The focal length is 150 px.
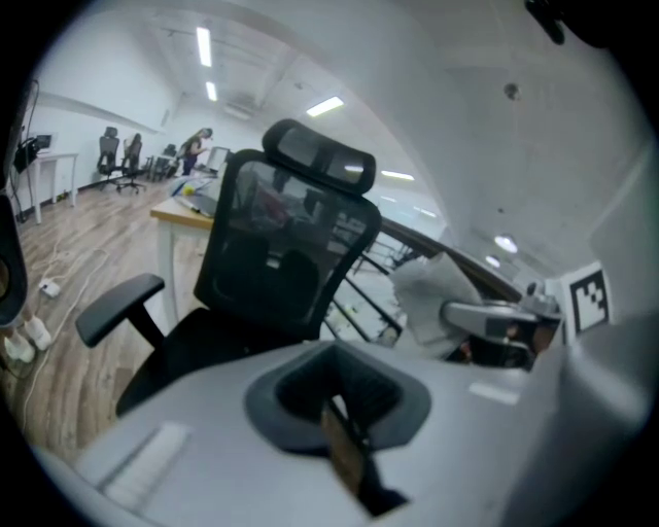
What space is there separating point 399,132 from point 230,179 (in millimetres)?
1996

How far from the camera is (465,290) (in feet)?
0.462

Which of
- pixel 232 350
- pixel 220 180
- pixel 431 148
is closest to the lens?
pixel 232 350

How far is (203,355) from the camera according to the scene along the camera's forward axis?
32.4 cm

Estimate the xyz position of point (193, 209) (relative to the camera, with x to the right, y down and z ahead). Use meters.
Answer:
(-0.468, -0.189, 0.407)

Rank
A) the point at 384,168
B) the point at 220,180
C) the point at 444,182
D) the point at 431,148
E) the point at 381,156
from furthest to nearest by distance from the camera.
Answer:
the point at 384,168 > the point at 381,156 > the point at 444,182 > the point at 431,148 > the point at 220,180

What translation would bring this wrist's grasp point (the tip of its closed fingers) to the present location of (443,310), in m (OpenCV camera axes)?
(0.123, 0.000, 0.043)

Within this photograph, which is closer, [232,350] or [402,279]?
[402,279]

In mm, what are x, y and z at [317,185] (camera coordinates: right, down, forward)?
(-39, -238, 434)

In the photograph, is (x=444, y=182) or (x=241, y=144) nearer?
(x=444, y=182)

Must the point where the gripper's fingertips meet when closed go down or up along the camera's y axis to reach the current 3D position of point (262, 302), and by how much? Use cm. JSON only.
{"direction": "down", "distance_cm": 6.7}

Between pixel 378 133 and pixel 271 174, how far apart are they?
4.271 metres

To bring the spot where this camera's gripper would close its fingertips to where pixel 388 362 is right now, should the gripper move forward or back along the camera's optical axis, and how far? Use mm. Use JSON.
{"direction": "back", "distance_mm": 45}

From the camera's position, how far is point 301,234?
0.448 meters

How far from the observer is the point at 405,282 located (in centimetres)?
17.9

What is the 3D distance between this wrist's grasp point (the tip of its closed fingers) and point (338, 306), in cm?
86.3

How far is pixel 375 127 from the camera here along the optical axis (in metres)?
2.922

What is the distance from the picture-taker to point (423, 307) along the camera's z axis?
0.167 m

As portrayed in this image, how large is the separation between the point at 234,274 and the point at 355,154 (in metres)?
0.529

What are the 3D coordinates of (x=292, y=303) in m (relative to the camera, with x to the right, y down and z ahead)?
(-0.121, 0.124, 0.481)

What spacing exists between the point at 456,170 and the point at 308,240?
2317 millimetres

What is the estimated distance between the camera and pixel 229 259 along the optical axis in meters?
0.413

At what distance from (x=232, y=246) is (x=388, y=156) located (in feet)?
16.335

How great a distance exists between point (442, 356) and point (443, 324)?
4.7 cm

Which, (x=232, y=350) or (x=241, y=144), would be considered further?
(x=241, y=144)

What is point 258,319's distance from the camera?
0.487 m

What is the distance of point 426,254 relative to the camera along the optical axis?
574 mm
